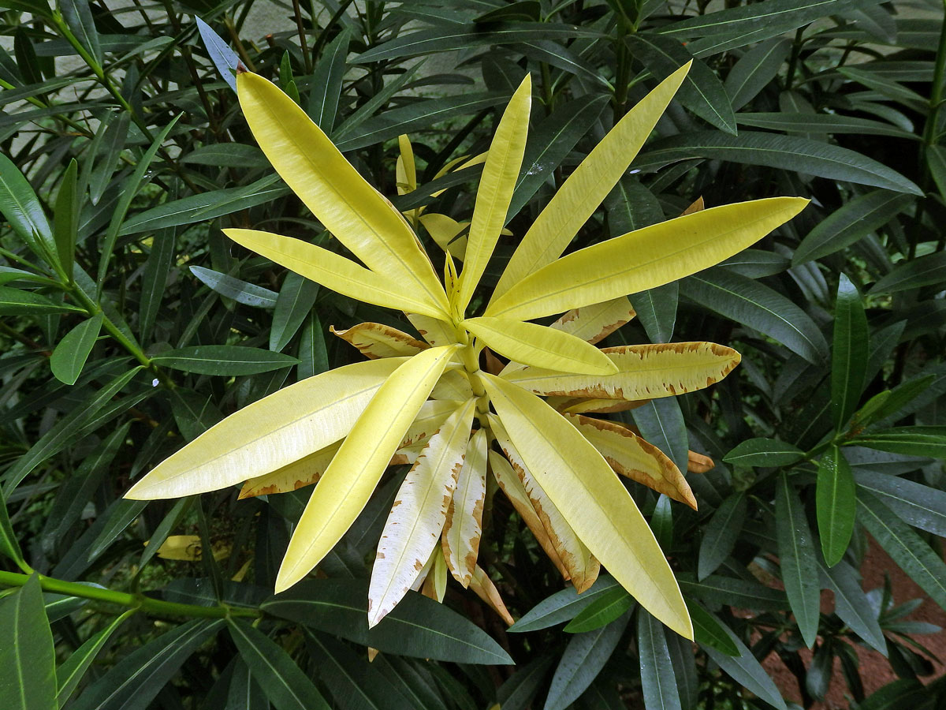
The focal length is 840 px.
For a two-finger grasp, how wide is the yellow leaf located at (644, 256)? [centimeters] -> Approximately 2.1 centimetres
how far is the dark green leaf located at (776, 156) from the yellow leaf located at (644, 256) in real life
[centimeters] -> Approximately 16.1 centimetres
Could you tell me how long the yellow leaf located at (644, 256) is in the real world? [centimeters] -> Approximately 12.3 centimetres
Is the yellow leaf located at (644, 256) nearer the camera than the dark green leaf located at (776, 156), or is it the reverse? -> The yellow leaf
